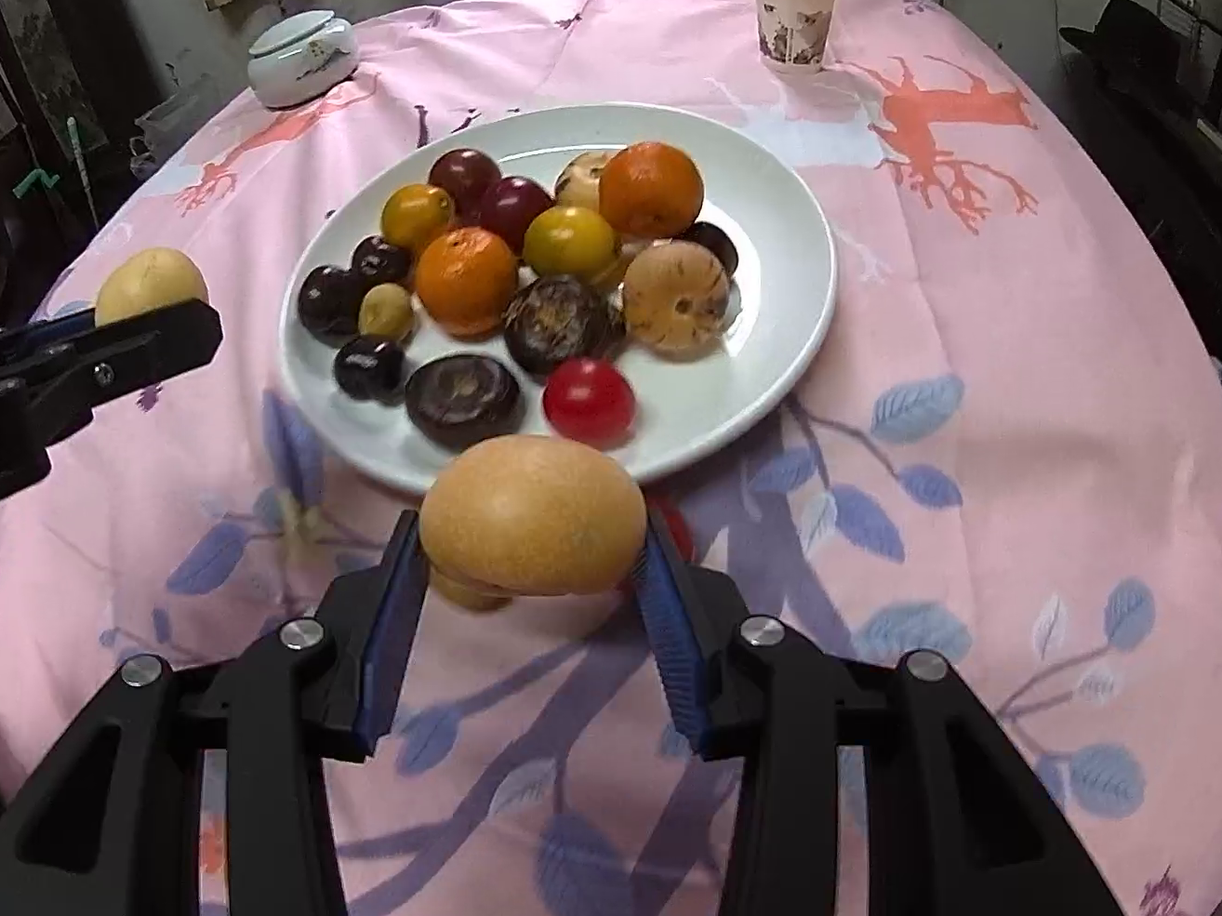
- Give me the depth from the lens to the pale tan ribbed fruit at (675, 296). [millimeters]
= 202
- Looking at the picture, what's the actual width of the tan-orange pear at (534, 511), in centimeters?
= 3.0
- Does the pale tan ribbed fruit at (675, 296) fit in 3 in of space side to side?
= Yep
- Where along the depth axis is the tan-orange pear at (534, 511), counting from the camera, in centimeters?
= 9.4
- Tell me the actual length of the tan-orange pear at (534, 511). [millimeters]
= 42
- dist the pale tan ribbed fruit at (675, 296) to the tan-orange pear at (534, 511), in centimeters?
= 13.0
